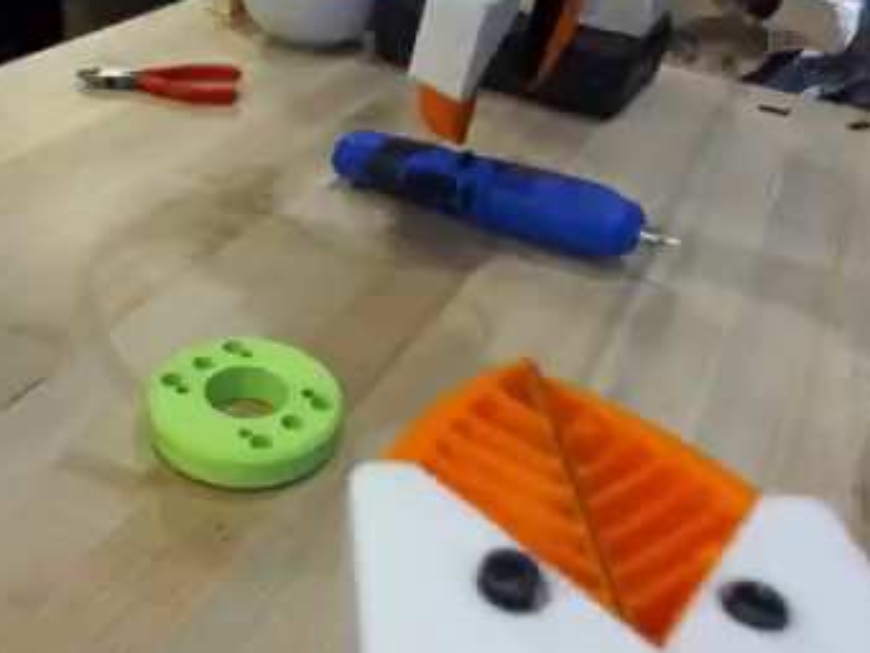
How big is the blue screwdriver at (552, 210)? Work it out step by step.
True span: about 23.2 cm
Edges: (334, 148), (673, 244)
Span in the image = sqrt((673 - 334)^2 + (244 - 148)^2) = 352 px
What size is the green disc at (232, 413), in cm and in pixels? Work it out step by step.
True span: about 8.5 cm
Edges: (146, 413), (340, 413)
Span in the image = 340 - 146 = 194 px
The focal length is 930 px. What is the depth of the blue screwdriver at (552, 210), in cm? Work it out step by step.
Depth = focal length * true span / span in the image = 930 * 23.2 / 352 = 61.3 cm
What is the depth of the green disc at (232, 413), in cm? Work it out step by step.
Depth = focal length * true span / span in the image = 930 * 8.5 / 194 = 40.7 cm
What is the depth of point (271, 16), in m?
0.844
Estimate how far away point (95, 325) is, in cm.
49.1
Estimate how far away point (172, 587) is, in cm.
35.6
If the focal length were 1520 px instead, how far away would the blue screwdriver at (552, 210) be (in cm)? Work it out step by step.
Depth = focal length * true span / span in the image = 1520 * 23.2 / 352 = 100.2 cm
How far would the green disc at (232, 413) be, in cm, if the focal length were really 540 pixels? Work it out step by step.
Depth = focal length * true span / span in the image = 540 * 8.5 / 194 = 23.7 cm
